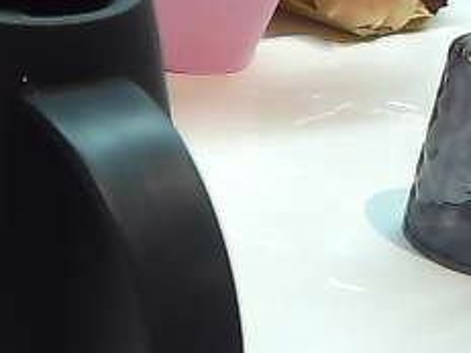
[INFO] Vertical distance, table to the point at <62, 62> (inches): 6.2
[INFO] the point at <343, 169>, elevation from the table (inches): 0.0
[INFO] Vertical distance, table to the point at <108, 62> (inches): 6.1
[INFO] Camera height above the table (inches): 9.1
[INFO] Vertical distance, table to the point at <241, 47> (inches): 0.7
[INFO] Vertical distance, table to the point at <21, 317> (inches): 3.9
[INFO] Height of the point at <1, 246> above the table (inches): 4.6
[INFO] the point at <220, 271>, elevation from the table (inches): 5.1
